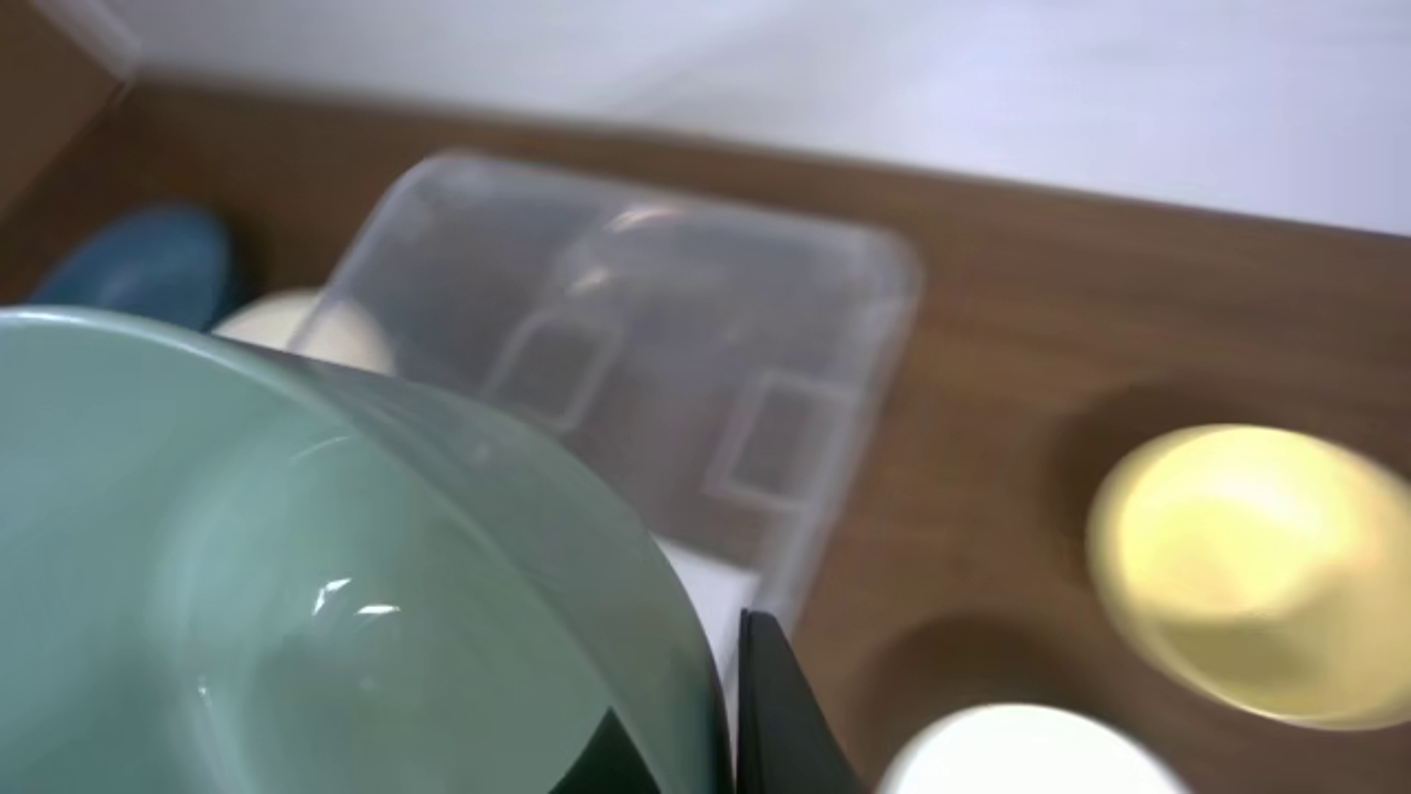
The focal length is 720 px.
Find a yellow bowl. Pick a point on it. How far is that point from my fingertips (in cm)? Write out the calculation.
Where the fingertips would meet: pixel (697, 657), depth: about 9.5 cm
Yellow bowl: pixel (1251, 521), depth: about 33.3 cm
Ahead = object depth - fingertip depth = 33.3 - 9.5 = 23.8 cm
Right of the fingertips: about 26.0 cm
Down from the fingertips: about 2.5 cm
Distance = sqrt(ahead^2 + right^2 + down^2) = sqrt(23.8^2 + 26.0^2 + 2.5^2) = 35.3 cm
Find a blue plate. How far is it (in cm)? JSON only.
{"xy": [148, 272], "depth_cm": 61.5}
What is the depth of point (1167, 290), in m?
0.397
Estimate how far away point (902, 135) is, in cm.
45.4
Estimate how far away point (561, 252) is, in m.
0.518
